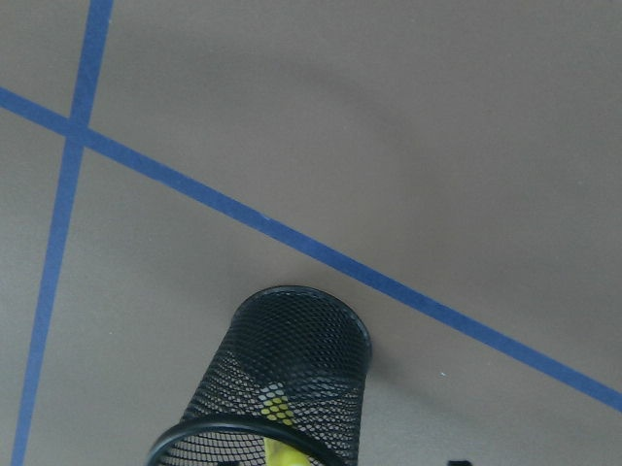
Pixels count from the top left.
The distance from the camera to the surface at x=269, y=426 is 16.2 cm.
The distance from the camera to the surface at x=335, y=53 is 18.8 cm.
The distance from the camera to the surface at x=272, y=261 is 23.6 cm.
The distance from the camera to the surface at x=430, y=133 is 19.5 cm.
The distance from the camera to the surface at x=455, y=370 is 24.6 cm.
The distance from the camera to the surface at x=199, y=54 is 19.8 cm.
